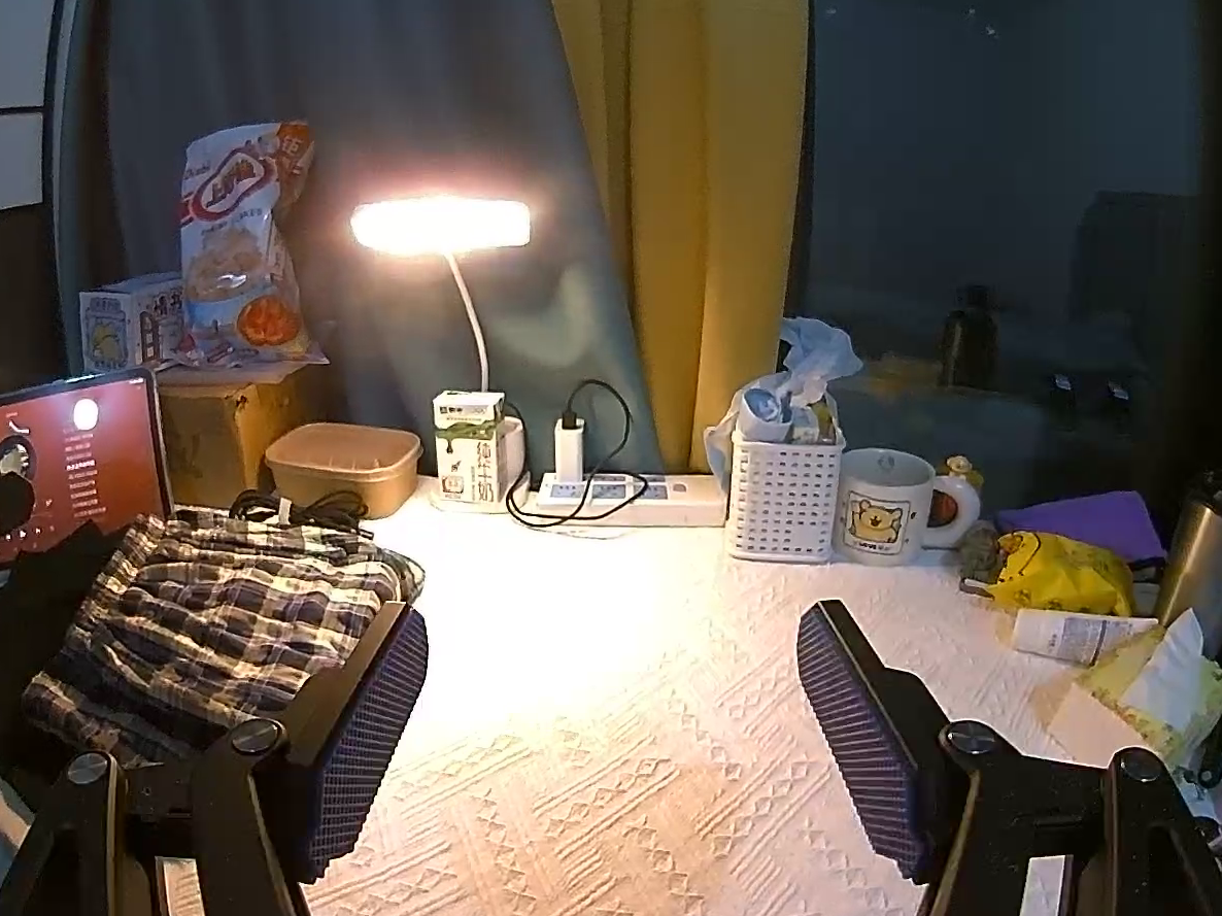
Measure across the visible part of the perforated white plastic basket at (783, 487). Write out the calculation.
Actual span ≈ 9.1 cm
Edge pixels: (731, 491), (836, 500)
Apparent span = sqrt((836 - 731)^2 + (500 - 491)^2) = 105 px
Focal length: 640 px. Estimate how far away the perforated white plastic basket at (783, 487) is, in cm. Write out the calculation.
Depth = focal length * actual span / apparent span = 640 * 9.1 / 105 = 55.5 cm
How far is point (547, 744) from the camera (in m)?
0.356
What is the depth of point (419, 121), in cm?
52.0
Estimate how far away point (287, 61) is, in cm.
53.7
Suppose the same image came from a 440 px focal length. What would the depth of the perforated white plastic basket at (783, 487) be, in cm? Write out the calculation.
Depth = focal length * actual span / apparent span = 440 * 9.1 / 105 = 38.1 cm
